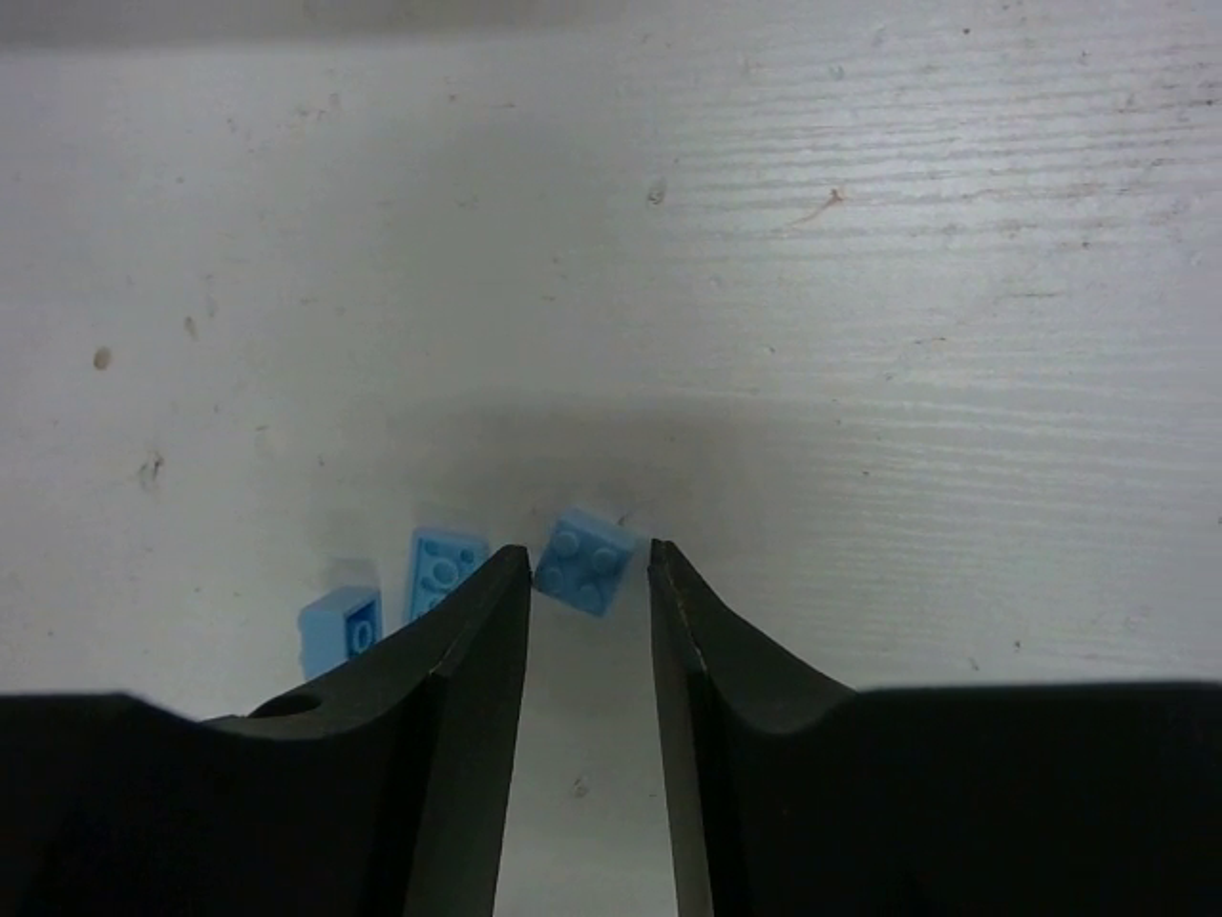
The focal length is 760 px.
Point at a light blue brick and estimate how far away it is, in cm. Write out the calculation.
Location: (587, 570)
Edges: (565, 602), (601, 520)
Apparent size = sqrt((601 - 565)^2 + (602 - 520)^2) = 90 px
Physical size: about 1.9 cm
Distance = focal length * physical size / apparent size = 760 * 1.9 / 90 = 16.0 cm
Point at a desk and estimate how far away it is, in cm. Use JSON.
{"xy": [917, 287], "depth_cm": 13.8}
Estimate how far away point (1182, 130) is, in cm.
12.7
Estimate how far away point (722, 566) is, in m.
0.152
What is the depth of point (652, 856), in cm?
16.4
